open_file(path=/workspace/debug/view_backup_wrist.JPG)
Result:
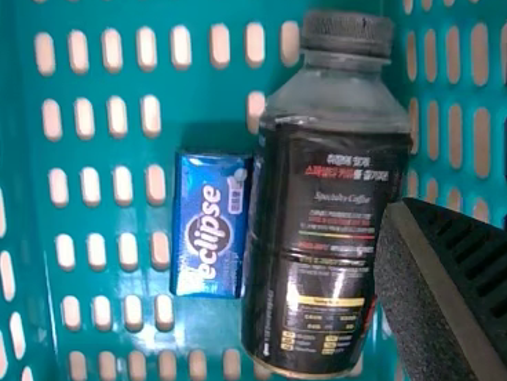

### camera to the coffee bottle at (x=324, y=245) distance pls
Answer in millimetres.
231

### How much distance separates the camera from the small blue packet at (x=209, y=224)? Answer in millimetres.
273

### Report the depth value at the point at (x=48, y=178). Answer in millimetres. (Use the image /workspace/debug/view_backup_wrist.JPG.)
288

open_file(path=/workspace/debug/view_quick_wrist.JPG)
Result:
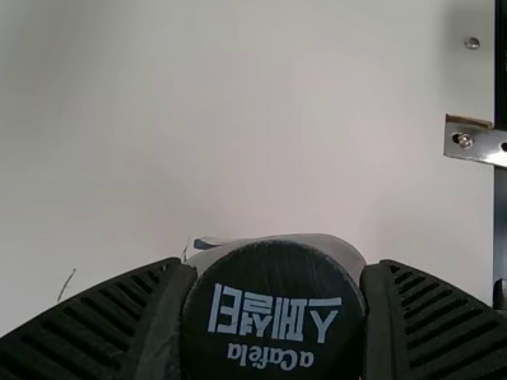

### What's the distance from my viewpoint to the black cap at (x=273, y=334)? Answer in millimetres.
102

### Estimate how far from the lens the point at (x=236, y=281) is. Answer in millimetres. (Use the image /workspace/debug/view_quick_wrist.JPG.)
106

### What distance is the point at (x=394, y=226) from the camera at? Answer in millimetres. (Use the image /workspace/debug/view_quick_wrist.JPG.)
341

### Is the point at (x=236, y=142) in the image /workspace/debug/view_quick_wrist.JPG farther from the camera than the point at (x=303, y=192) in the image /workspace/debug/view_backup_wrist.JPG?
Yes

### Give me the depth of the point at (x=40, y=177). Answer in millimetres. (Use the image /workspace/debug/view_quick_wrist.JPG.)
362

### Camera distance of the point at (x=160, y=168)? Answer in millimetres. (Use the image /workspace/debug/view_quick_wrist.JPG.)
363

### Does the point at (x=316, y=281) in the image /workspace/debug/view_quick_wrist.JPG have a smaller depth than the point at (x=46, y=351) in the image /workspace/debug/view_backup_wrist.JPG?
Yes

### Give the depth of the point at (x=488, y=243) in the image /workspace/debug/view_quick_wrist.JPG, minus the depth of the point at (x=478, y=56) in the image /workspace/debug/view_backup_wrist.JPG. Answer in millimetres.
134

